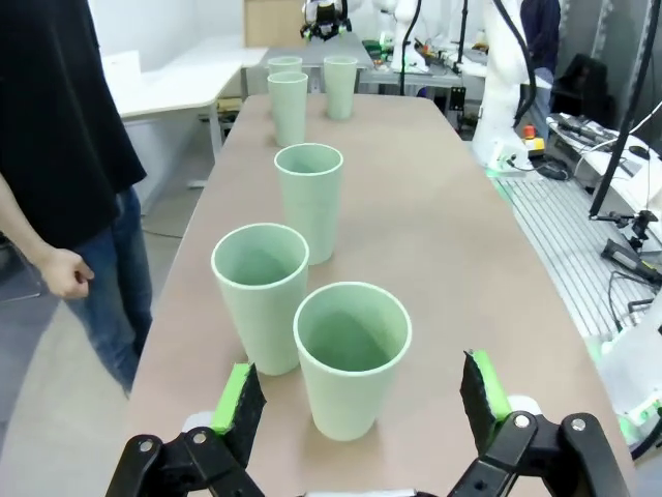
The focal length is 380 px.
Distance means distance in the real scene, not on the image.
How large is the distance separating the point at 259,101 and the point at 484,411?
3.772 feet

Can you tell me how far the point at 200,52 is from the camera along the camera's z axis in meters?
2.235

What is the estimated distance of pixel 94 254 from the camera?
69.3 cm

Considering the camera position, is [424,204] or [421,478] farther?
[424,204]

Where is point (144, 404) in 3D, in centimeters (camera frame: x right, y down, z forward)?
(-21.7, 17.2, 37.3)

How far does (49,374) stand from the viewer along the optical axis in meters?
1.292

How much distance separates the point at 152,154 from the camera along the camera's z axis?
2254mm

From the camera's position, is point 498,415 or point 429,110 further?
point 429,110

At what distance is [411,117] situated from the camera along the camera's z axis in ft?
3.349

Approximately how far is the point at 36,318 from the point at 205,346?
1772 millimetres

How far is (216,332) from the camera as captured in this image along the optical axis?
0.458m

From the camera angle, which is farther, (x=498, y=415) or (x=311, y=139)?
(x=311, y=139)

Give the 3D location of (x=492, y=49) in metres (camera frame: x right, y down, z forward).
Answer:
(0.451, -0.577, 0.877)

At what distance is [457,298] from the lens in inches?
20.07

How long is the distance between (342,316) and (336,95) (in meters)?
0.777

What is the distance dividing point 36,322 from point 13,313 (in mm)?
230

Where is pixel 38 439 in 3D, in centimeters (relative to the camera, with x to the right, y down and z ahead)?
(-119.2, 74.8, 105.0)

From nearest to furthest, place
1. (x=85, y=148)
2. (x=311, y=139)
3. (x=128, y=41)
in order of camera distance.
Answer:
(x=85, y=148), (x=311, y=139), (x=128, y=41)

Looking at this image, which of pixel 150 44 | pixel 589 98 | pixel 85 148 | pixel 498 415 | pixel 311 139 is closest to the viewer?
pixel 498 415

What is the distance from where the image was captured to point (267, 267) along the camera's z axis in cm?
38.8

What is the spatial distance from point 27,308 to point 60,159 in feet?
5.421

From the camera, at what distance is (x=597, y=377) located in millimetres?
402

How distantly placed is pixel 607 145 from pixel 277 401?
141.0cm
